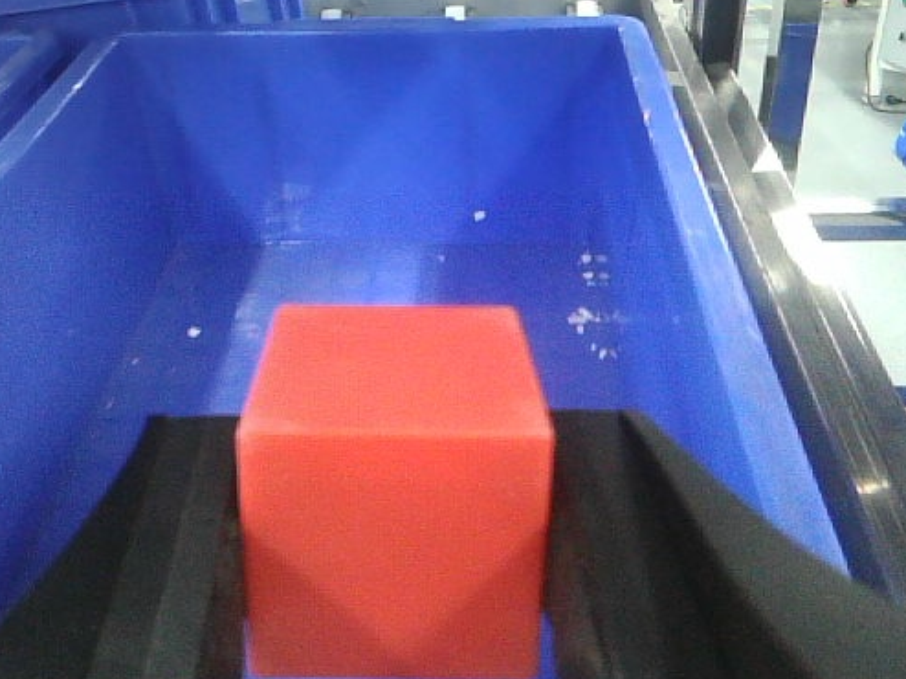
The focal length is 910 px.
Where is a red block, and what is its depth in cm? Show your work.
Pixel: (395, 478)
Edge pixels: (239, 493), (551, 493)
Apparent span = 551 - 239 = 312 px
Actual span ~ 3.5 cm
Distance = focal length * actual span / apparent span = 910 * 3.5 / 312 = 10.2 cm
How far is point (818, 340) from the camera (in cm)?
51.9
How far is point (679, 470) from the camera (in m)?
0.10
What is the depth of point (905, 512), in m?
0.43
